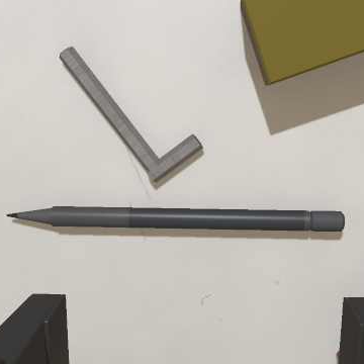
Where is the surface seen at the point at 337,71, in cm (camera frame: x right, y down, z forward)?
(5.4, -3.9, 16.6)

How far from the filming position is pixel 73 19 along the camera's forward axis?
0.172 meters

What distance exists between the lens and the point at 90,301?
0.631 ft

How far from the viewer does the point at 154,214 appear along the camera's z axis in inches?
6.92

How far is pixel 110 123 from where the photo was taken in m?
0.175

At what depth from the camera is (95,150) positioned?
18.1cm

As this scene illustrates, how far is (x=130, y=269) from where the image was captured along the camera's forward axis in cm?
18.8

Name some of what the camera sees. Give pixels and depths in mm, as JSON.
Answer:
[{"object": "block", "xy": [335, 29], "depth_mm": 142}, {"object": "hex key", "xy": [124, 124], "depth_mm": 172}, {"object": "pen", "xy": [187, 218], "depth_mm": 174}]

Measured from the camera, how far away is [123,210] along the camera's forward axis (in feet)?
0.583

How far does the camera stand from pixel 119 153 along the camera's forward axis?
18.0cm

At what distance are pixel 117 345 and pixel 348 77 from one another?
135 millimetres

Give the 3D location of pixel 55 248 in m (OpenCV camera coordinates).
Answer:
(-0.048, 0.026, 0.190)
